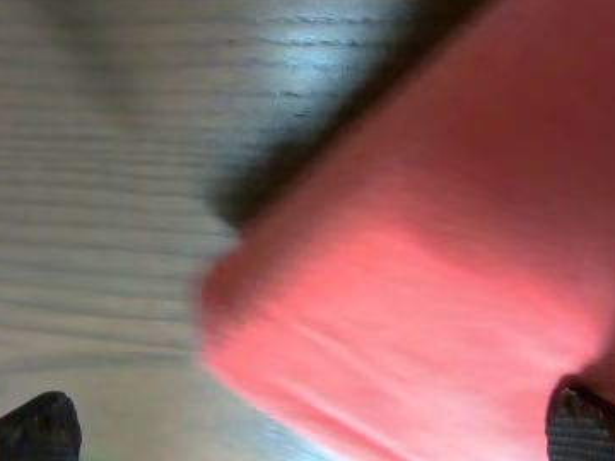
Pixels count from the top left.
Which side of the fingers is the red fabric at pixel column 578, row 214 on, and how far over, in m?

0.05 m to the right or so.

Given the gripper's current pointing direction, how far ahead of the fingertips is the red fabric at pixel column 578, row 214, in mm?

Roughly 28 mm.

